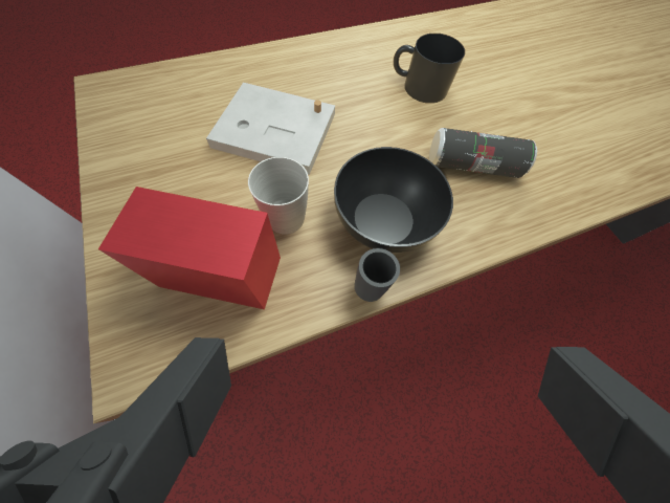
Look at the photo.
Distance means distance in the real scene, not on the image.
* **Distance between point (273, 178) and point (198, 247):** 14cm
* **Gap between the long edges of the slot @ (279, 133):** 2cm
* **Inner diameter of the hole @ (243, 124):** 2cm
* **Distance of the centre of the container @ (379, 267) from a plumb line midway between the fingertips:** 11cm
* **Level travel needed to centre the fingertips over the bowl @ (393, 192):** 21cm
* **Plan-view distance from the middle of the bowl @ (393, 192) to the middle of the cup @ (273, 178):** 13cm
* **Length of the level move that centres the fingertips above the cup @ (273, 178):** 21cm
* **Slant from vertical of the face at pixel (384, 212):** 90 deg
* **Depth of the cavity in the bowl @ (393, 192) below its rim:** 6cm
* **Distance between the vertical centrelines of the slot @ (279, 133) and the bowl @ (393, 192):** 20cm
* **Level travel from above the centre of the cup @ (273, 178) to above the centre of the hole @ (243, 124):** 16cm
